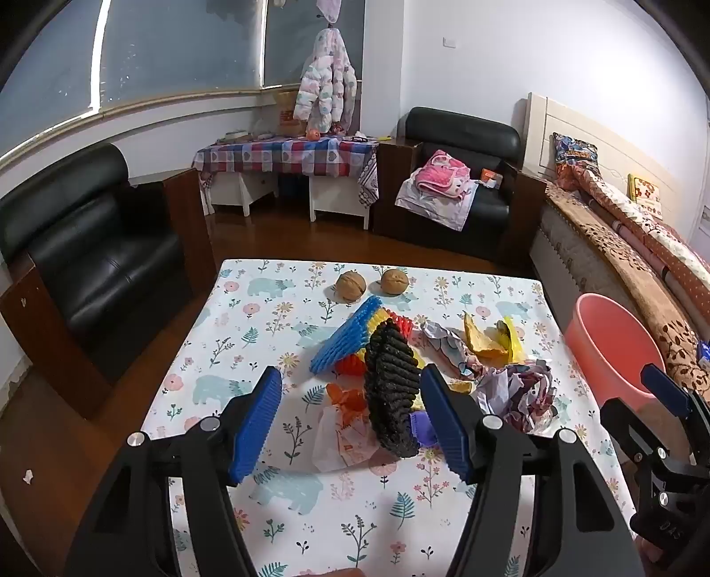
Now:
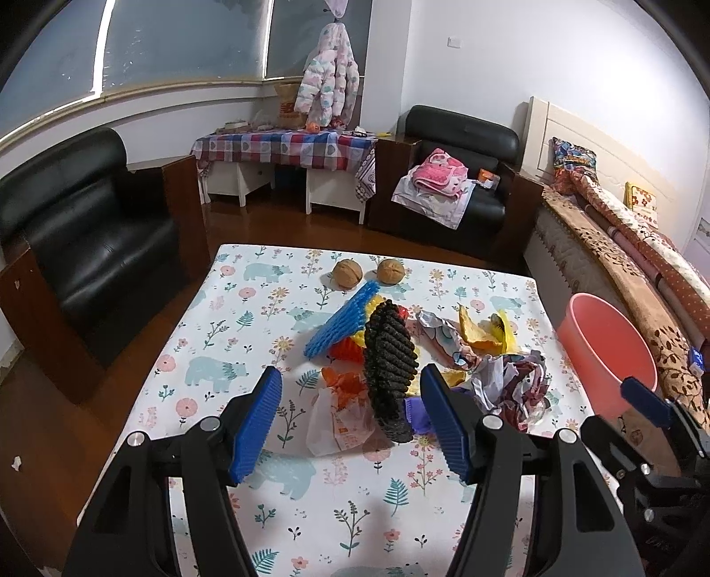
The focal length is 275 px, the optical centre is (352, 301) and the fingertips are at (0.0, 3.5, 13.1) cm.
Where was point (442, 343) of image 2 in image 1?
[448, 354]
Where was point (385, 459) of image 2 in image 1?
[391, 473]
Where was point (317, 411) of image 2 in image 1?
[322, 428]
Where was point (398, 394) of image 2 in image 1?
[402, 410]
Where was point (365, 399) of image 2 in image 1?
[370, 416]
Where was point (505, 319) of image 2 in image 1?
[511, 326]
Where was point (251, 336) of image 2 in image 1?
[256, 353]
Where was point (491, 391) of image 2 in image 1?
[496, 403]
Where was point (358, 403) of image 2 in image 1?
[362, 420]
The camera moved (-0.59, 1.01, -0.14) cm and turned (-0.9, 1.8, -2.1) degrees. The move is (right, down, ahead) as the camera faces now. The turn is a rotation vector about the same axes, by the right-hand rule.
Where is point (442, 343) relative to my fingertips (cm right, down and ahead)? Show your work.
Same point in image 1: (448, 354)
Lens distortion: small
Without the rotation = (448, 354) rotated by (0.9, -1.8, 2.1) degrees = (436, 352)
Disparity in y = 352 - 343 = 9 px, too small to triangulate
Estimated depth: about 28.5 cm
Right of the camera: about 9.8 cm
Down from the camera: about 4.6 cm
Offset = (right, down, depth) - fingertips = (9.8, 4.6, 28.5) - (0.0, 3.5, 13.1) = (9.8, 1.1, 15.4) cm
Would closing now pinch that exact spot? no
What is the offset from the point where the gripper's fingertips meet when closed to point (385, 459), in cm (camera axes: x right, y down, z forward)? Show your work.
Same point in image 1: (391, 473)
Lens distortion: too large to triangulate
Estimated depth: about 19.5 cm
Right of the camera: about 2.7 cm
Down from the camera: about 12.8 cm
Offset = (right, down, depth) - fingertips = (2.7, 12.8, 19.5) - (0.0, 3.5, 13.1) = (2.7, 9.3, 6.4) cm
Would closing now pinch that exact spot? no
